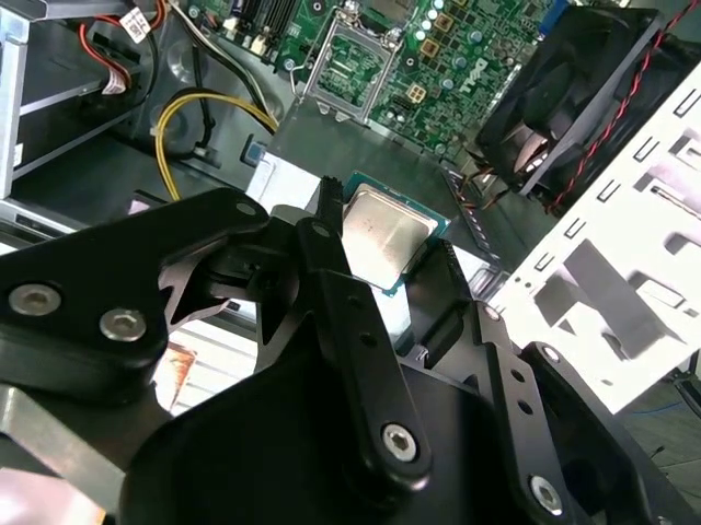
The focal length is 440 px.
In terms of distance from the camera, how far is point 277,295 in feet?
0.360

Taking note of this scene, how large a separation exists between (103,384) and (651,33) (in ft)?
0.733

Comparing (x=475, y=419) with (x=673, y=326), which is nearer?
(x=475, y=419)

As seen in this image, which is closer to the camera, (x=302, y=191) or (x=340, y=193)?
(x=340, y=193)

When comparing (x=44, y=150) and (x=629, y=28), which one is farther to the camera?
(x=44, y=150)

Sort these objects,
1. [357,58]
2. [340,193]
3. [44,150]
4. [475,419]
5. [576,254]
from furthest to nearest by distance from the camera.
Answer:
[576,254] > [357,58] > [44,150] > [340,193] > [475,419]

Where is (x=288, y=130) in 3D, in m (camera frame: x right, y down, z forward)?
(-0.034, -0.074, 0.246)

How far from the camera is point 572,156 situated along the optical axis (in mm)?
204

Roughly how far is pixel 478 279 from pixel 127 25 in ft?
0.769

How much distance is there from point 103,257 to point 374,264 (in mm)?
94

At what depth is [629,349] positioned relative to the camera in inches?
11.79

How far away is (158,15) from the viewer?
0.276 meters

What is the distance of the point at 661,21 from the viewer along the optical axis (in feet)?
0.569

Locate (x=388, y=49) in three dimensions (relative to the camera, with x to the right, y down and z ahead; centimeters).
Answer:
(2.8, -14.9, 30.6)

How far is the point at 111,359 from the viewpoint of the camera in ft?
0.198

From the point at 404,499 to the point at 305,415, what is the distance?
0.019 metres

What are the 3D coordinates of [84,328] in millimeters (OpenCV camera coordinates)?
(-38, 10, 62)

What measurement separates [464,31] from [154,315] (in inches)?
12.10

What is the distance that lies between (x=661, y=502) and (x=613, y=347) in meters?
0.431

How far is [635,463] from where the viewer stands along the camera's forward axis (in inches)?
3.35

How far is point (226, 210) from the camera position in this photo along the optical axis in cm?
10.2

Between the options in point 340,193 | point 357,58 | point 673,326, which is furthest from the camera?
point 673,326

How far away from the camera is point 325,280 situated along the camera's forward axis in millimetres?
90
